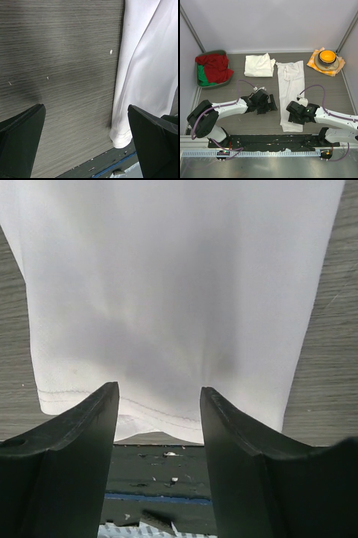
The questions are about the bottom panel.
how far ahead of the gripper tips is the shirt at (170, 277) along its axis Roughly 0.045 m ahead of the tips.
